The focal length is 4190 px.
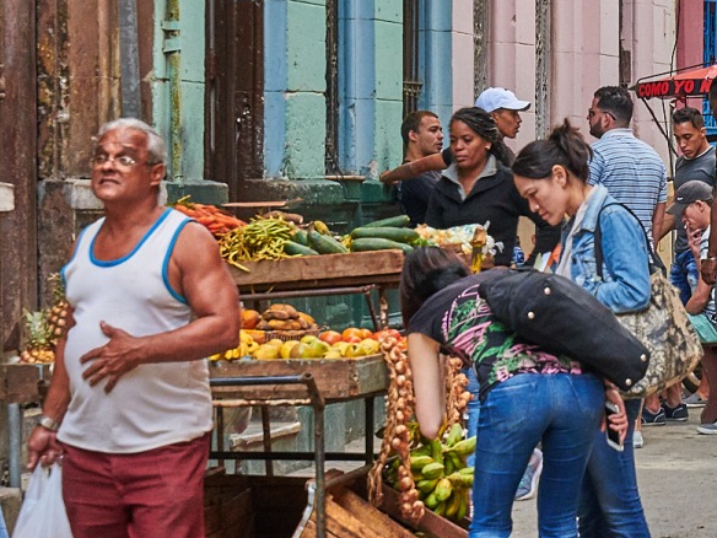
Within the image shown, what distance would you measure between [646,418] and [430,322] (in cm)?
1423

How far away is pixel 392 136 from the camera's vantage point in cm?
2815

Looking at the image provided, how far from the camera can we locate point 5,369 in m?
14.5

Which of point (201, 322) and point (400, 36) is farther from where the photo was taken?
point (400, 36)

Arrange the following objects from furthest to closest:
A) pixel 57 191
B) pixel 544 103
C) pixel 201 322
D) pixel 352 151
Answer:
1. pixel 544 103
2. pixel 352 151
3. pixel 57 191
4. pixel 201 322

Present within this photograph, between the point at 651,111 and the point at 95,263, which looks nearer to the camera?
the point at 95,263

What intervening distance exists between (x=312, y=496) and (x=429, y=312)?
1.78 m

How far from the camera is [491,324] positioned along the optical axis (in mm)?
12894

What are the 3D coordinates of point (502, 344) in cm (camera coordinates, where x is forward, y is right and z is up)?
(1291, 44, -23)

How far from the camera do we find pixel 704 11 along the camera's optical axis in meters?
47.9

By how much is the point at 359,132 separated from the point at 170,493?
603 inches

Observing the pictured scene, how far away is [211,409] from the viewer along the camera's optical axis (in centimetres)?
1252

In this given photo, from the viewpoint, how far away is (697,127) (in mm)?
26414

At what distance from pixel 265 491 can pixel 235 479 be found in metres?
0.30

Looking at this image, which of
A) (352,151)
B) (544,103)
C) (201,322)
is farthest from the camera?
(544,103)

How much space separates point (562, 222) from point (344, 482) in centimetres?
133

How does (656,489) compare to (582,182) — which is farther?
(656,489)

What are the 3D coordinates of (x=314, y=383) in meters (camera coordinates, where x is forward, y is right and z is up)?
(13.85, -0.14, -0.38)

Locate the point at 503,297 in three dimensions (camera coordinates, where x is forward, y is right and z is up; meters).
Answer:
(12.79, 0.44, -0.09)

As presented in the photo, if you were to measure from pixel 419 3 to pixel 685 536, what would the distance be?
38.0 feet

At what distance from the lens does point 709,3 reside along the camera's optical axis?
49.3m

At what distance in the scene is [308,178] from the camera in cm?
2573

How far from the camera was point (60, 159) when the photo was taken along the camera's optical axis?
21.1 metres
